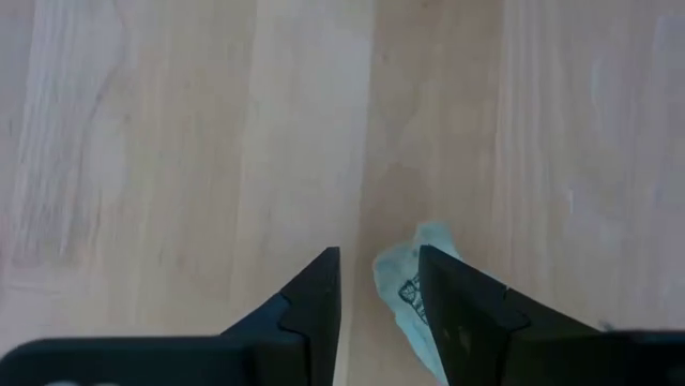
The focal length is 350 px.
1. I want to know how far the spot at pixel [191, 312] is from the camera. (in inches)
5.0 inches
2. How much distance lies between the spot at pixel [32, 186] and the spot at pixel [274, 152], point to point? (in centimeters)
9.8 centimeters
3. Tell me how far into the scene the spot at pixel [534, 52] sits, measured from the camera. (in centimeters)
12.5 centimeters
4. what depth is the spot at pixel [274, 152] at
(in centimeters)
12.9 centimeters
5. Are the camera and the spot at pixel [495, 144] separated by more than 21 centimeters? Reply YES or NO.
NO
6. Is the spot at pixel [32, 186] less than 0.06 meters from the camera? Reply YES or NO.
NO
